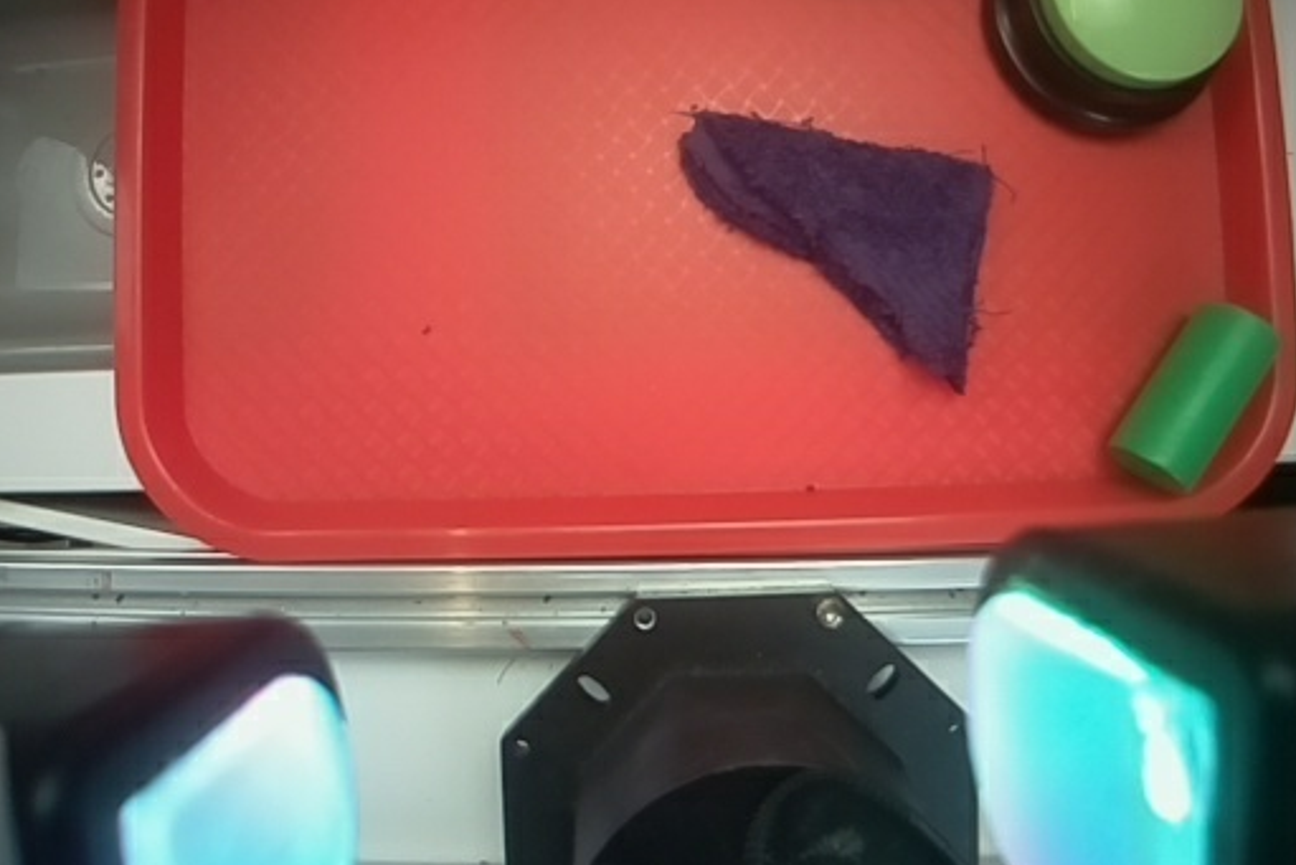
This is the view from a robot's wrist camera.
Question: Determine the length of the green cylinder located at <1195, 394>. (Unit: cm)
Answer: About 6.7 centimetres.

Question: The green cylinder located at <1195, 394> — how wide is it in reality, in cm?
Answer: I'd estimate 3.3 centimetres.

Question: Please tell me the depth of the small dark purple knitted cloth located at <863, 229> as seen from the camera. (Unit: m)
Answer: Around 0.280 metres.

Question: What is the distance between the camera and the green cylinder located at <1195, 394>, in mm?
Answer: Its depth is about 274 millimetres.

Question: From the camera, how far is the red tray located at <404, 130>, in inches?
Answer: Approximately 11.5 inches.

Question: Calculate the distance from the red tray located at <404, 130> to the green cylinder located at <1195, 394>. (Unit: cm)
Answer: ~28.6 centimetres

